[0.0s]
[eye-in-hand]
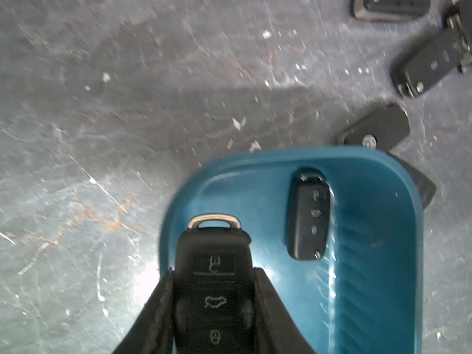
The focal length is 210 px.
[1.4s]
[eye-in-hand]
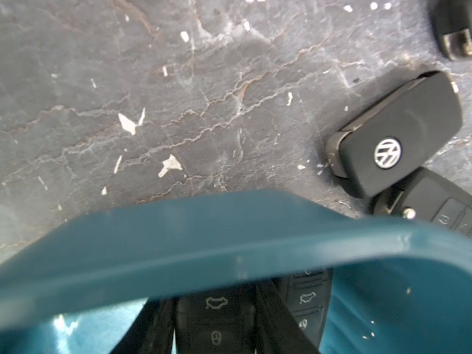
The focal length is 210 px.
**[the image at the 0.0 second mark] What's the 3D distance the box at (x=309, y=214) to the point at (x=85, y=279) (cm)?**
Around 19.3 cm.

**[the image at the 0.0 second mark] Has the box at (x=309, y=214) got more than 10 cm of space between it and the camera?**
Yep.

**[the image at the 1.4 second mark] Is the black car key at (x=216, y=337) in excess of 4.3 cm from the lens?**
Yep.

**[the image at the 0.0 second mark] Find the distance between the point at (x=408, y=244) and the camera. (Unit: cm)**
Roughly 15.6 cm.

